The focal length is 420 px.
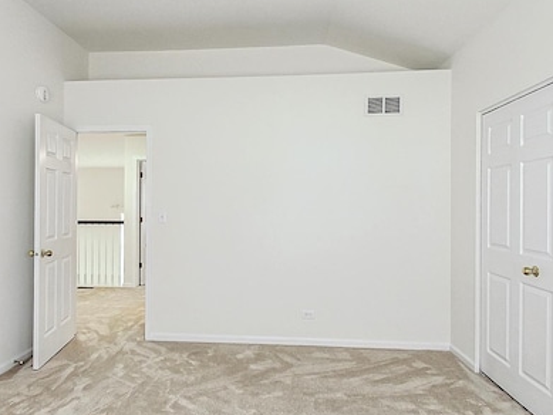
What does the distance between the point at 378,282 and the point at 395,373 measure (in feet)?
2.75

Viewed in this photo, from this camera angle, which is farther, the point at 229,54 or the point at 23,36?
the point at 229,54

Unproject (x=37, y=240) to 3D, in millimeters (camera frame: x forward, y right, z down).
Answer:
(3003, -1774, 248)

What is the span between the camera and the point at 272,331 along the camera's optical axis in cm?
381

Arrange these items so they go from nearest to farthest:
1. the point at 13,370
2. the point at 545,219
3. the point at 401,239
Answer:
the point at 545,219, the point at 13,370, the point at 401,239

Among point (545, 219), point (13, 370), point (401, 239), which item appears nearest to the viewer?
point (545, 219)

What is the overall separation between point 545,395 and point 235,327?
2342 millimetres

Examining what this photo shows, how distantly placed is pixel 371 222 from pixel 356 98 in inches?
43.3

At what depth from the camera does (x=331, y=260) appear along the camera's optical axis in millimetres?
3814

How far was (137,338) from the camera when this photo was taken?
3.84 meters

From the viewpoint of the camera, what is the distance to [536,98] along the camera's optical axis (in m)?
2.63

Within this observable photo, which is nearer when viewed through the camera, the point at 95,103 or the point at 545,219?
the point at 545,219

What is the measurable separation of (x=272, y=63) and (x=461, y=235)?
2438 mm

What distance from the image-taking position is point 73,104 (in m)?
3.86

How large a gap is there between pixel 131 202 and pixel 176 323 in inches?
139

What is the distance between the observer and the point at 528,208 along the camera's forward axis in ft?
8.83

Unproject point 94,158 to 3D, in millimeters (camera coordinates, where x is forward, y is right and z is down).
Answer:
(8434, -3735, -999)

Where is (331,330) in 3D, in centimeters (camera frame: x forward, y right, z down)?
(380, 49, 111)

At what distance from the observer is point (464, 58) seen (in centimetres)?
355

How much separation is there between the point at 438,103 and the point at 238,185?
189cm

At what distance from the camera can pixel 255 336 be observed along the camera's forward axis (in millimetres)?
3813

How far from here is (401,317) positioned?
3.77m

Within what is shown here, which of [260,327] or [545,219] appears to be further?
[260,327]
